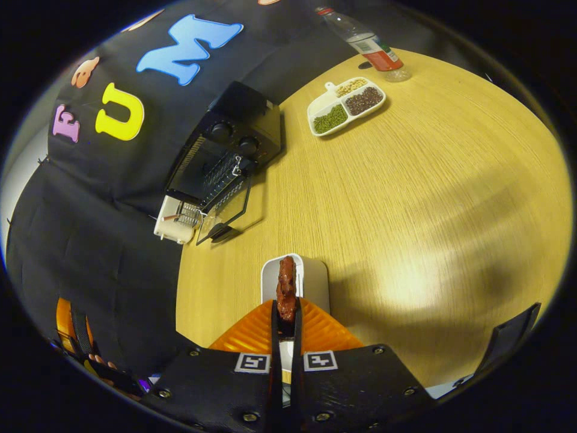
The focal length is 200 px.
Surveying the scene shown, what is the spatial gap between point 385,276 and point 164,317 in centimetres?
130.6

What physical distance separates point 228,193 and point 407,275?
39.9 cm

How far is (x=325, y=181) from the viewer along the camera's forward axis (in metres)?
0.26

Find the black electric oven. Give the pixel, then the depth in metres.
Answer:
(233,145), 0.341 metres

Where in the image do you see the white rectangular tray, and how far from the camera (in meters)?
(311, 279), 0.176 meters

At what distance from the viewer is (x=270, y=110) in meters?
0.40

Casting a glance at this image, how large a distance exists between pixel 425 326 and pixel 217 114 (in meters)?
0.42

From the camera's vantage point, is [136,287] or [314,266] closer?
[314,266]

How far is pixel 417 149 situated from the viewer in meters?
0.17

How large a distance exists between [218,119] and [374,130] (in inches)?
9.93

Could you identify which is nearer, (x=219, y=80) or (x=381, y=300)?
(x=381, y=300)

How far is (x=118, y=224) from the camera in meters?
0.98

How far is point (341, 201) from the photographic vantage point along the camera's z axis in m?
0.23

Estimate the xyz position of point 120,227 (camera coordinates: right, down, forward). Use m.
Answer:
(-1.208, 0.077, 1.000)

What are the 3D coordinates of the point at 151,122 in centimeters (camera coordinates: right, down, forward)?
(-55.6, -44.3, 55.6)

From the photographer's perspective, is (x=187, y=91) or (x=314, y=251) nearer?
(x=314, y=251)

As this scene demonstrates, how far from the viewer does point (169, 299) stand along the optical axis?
1.00 metres

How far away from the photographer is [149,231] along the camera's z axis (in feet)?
3.58

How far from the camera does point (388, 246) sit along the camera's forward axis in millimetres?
164
